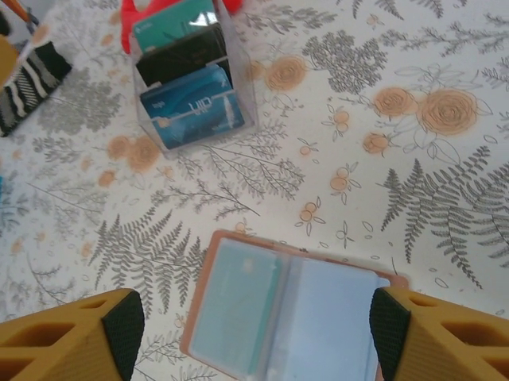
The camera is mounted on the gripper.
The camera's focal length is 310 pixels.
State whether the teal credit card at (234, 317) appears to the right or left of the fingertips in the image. Left.
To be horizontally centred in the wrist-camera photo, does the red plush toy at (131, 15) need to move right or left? Right.
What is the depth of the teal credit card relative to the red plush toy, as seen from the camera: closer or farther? Closer.
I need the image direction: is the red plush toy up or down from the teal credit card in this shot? Up.
